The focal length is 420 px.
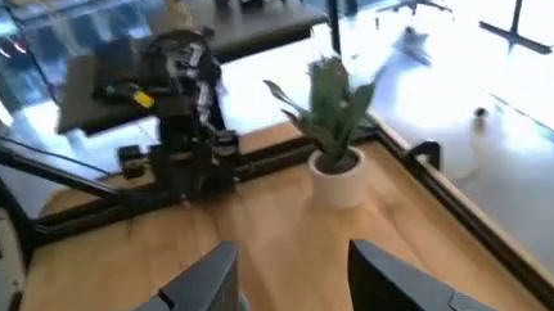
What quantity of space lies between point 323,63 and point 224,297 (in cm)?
64.5

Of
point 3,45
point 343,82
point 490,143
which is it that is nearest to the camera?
point 343,82

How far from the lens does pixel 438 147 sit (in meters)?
0.791

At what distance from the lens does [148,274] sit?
26.85 inches

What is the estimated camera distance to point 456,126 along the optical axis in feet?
7.901

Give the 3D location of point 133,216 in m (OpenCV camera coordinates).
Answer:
(-0.288, 0.122, 0.817)

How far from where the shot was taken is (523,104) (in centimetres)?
246.3

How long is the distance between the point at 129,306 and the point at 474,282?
51.2 centimetres

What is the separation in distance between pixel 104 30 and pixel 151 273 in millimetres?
3056

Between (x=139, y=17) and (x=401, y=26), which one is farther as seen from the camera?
(x=401, y=26)

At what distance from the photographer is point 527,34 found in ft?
10.167

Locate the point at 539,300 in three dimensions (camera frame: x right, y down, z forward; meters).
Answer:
(0.339, 0.187, 0.538)

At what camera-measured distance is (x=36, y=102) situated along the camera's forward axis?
11.589 ft

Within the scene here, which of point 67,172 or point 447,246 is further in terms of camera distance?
point 67,172

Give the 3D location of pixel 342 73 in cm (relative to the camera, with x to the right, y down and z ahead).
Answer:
(10.4, -12.9, 68.5)

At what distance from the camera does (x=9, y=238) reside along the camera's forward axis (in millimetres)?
717

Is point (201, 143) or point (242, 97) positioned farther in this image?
point (242, 97)

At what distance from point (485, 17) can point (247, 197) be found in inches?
131.54

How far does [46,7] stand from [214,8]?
7.540 feet

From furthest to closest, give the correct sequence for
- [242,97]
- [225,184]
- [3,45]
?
[3,45] > [242,97] > [225,184]

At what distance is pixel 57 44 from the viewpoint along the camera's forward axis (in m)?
3.226

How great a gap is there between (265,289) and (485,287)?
0.307m

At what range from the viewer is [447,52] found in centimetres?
320.1
